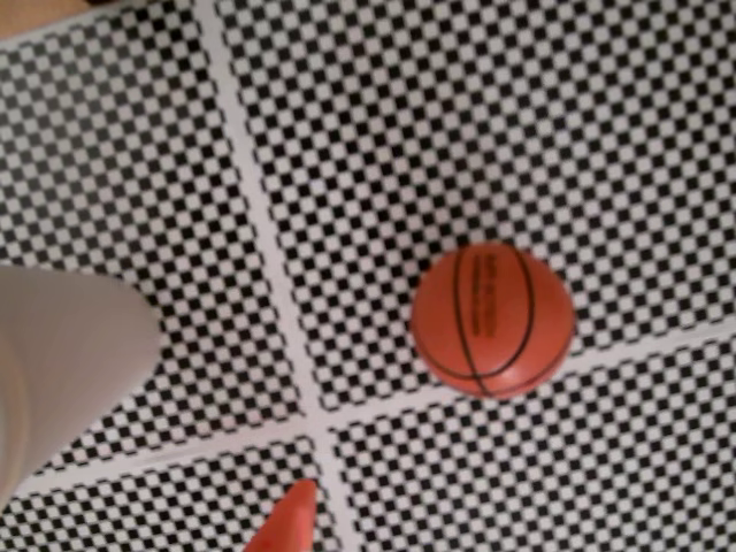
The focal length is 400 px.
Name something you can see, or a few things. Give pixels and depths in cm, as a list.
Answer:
- basketball (491, 320): 13.9 cm
- checkered worktop (575, 116): 17.1 cm

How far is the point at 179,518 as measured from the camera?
0.21 m

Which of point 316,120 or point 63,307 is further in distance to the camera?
point 316,120

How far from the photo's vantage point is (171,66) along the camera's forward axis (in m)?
0.17

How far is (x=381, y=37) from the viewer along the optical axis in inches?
6.46

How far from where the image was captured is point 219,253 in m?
0.18

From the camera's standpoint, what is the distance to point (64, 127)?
6.68 inches

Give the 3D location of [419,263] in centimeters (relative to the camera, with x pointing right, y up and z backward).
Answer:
(2.4, 0.8, -18.3)

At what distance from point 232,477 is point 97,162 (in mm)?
162

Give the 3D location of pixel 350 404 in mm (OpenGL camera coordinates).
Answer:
(-8, -60, -196)

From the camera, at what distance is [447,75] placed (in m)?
0.17

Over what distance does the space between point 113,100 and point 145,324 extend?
9.6 centimetres

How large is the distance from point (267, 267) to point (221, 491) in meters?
0.12

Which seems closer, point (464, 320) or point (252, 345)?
point (464, 320)

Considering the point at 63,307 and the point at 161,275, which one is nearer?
the point at 63,307

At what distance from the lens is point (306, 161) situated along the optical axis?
174 mm

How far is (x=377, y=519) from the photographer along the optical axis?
20.9cm

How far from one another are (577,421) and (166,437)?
205 mm
